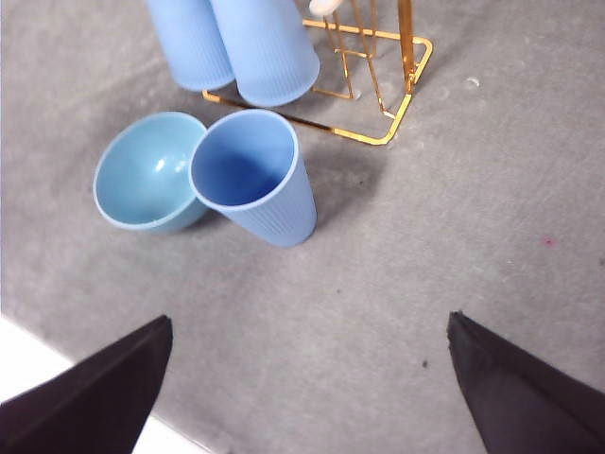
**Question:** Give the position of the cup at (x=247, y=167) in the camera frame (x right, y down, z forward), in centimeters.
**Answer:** (-5.2, -4.8, 35.1)

